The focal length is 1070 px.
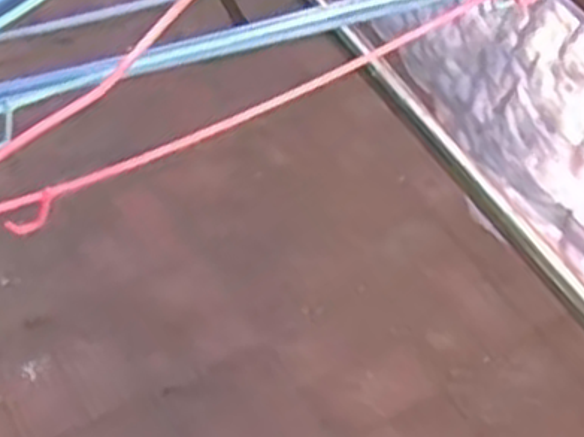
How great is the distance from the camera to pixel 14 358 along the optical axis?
1.59 metres

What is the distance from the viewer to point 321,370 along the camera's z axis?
5.336ft

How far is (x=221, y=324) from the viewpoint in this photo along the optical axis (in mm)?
1679

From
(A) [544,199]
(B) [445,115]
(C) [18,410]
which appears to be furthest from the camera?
(C) [18,410]

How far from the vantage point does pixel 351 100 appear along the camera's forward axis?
190.1 centimetres

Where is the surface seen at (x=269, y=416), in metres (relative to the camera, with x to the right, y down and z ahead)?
(-0.033, 0.282, 1.560)

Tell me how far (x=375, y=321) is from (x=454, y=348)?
0.13 metres

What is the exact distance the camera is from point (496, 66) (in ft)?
3.57

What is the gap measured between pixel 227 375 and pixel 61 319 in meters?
0.27

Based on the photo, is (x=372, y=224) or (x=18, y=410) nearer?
(x=18, y=410)

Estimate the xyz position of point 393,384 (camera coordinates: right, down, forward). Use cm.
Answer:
(15.0, 24.5, 162.6)

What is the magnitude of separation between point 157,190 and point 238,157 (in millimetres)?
157

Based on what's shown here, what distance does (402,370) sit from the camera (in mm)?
1644

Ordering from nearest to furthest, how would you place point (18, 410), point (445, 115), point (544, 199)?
point (544, 199) < point (445, 115) < point (18, 410)

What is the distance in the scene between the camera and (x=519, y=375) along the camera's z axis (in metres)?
1.65

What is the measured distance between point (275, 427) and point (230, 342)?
16.2 centimetres

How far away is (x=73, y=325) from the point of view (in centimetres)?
165.2

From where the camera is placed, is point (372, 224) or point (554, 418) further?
point (372, 224)

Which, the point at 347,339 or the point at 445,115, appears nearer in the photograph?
the point at 445,115

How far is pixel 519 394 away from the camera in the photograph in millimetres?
1630

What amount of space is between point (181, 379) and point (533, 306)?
56.7 cm

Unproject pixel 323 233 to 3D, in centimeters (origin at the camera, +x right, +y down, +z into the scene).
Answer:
(5.2, 2.4, 181.6)

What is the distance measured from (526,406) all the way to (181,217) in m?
0.65
